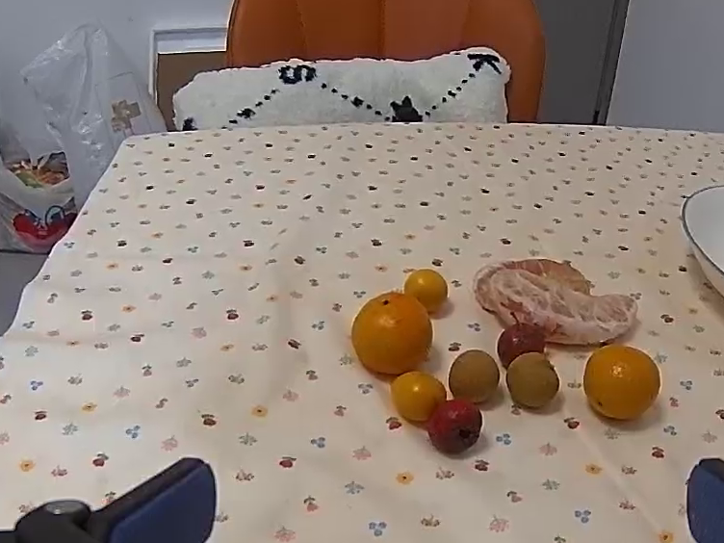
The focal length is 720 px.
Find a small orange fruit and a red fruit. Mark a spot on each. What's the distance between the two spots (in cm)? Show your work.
Small orange fruit: at (392, 331), depth ≈ 35.3 cm
Red fruit: at (455, 423), depth ≈ 31.8 cm
Difference across the image ≈ 5.0 cm
Depth difference = 35.3 − 31.8 = 3.5 cm
Total distance = √(difference across the image² + depth difference²) = √(5.0² + 3.5²) = 6.1 cm
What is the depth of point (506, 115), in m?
1.053
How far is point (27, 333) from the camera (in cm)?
35.5
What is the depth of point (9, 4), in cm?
157.7
